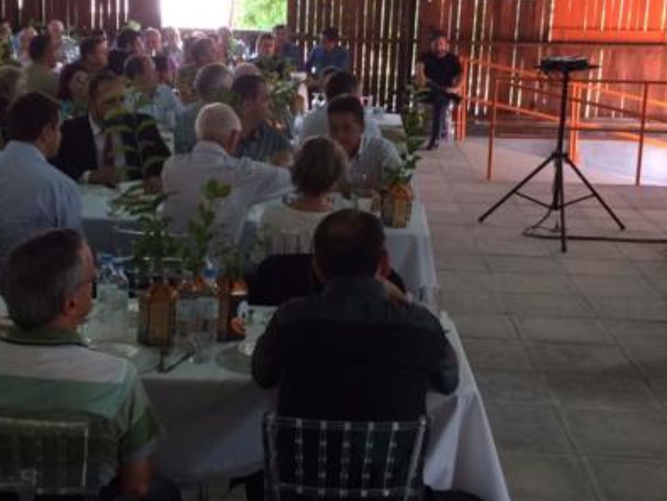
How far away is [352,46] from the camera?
51.8 feet

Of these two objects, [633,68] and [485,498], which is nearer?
[485,498]

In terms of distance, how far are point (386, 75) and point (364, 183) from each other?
999cm

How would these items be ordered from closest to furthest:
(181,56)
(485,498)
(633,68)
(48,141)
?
(485,498) < (48,141) < (181,56) < (633,68)

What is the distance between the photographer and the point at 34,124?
14.7 ft

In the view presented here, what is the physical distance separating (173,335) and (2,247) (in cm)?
140

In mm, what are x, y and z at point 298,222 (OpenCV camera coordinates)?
(-134, -108, 4239)

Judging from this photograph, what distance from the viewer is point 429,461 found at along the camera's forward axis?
3.14 m

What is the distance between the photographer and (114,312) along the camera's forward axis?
3.66 metres

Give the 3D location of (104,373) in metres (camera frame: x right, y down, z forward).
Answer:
(-0.54, 0.29, 2.58)

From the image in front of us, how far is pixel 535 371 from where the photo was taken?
564 cm

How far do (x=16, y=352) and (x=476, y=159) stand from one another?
32.1 ft

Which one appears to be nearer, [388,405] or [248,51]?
[388,405]

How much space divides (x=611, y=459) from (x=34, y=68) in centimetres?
555

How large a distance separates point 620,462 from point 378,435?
7.34ft

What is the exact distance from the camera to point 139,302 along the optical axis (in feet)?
11.4

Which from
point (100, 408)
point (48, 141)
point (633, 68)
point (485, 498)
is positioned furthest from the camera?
point (633, 68)

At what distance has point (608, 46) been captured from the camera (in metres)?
15.2

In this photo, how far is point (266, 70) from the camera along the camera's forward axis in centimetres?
965

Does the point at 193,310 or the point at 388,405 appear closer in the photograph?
the point at 388,405

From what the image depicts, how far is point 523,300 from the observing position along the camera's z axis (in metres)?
6.83

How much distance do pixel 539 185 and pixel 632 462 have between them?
20.3ft

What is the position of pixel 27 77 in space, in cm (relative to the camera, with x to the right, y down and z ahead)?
(-227, -129, 808)
